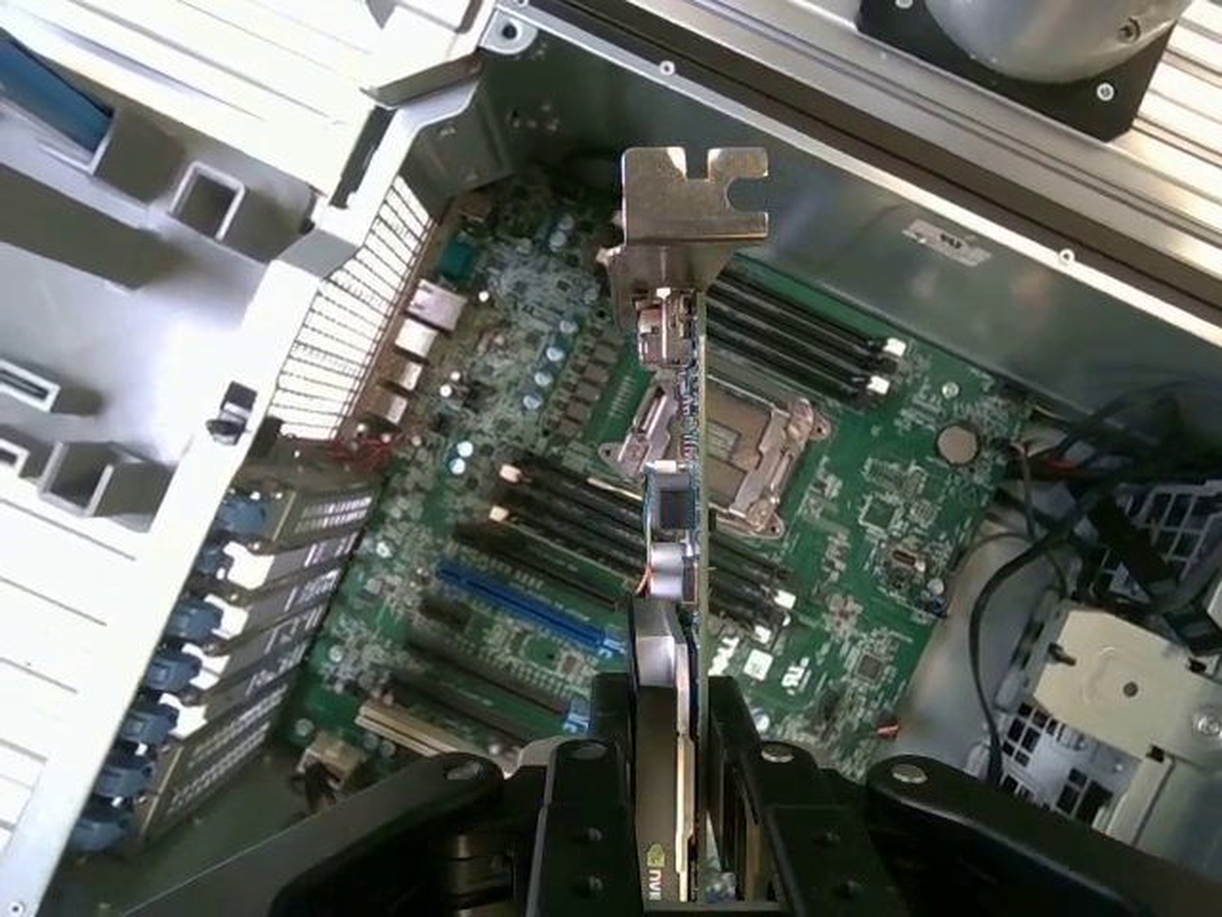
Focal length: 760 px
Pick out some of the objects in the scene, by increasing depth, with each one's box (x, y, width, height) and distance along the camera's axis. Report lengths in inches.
1. black cable: [1146, 541, 76, 74], 12.0 in
2. black cable: [290, 760, 46, 54], 13.3 in
3. black cable: [968, 453, 199, 332], 13.3 in
4. black cable: [1031, 380, 191, 82], 14.9 in
5. green motherboard: [286, 176, 741, 602], 15.0 in
6. black cable: [1031, 462, 191, 23], 15.2 in

